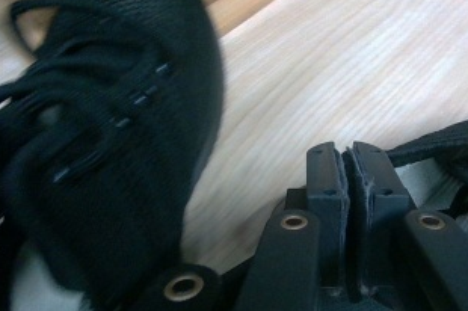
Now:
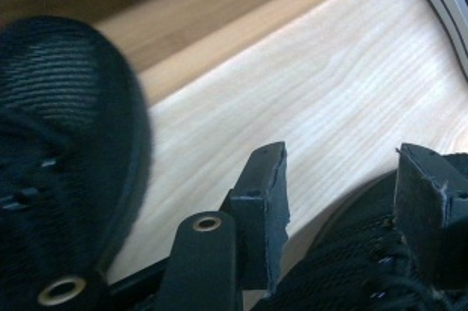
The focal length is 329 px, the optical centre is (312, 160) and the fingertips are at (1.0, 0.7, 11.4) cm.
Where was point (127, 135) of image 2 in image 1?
[210, 57]
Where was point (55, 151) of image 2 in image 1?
[165, 57]
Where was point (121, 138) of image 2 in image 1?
[207, 58]
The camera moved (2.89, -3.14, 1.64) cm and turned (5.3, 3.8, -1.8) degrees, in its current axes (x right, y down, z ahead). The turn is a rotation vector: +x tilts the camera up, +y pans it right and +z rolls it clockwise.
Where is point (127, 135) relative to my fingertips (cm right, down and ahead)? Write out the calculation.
Match in image 1: (210, 57)
Lens distortion: small
With the camera's turn undone = (210, 57) rotated by (-5.3, -3.8, 1.8) degrees = (191, 84)
Disparity in x = 191 − 127 = 64 px
Pixels from centre = 191 − 312 = -121 px
Depth = (focal length × move right − pixels from centre × move ahead) / disparity = (329 × 2.89 − (-121) × 1.64) / 64 = (950.81 − (-198.44)) / 64 = 1149.25 / 64 = 18.0 cm
Right of the camera = (x − centre x) × depth / focal length = (127 − 312) × 18.0 / 329 = -10.1 cm
Down from the camera = (y − centre y) × depth / focal length = (135 − 160) × 18.0 / 329 = -1.4 cm
From the fingertips = (right, down, depth) − fingertips = (-10.1, -1.4, 18.0) − (1.0, 0.7, 11.4) = (-11.1, -2.1, 6.6) cm
Is that point where the fingertips would close? no
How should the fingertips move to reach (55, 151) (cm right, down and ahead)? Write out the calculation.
Match in image 1: (165, 57)
Lens distortion: small
With the camera's turn undone = (165, 57) rotated by (-5.3, -3.8, 1.8) degrees = (145, 82)
Disparity in x = 145 − 55 = 90 px
Pixels from centre = 145 − 312 = -167 px
Depth = (focal length × move right − pixels from centre × move ahead) / disparity = (329 × 2.89 − (-167) × 1.64) / 90 = (950.81 − (-273.88)) / 90 = 1224.69 / 90 = 13.6 cm
Right of the camera ≈ -10.8 cm
Down from the camera ≈ -0.4 cm
From the fingertips = (right, down, depth) − fingertips = (-10.8, -0.4, 13.6) − (1.0, 0.7, 11.4) = (-11.8, -1.1, 2.2) cm
Is that point where the fingertips would close? no
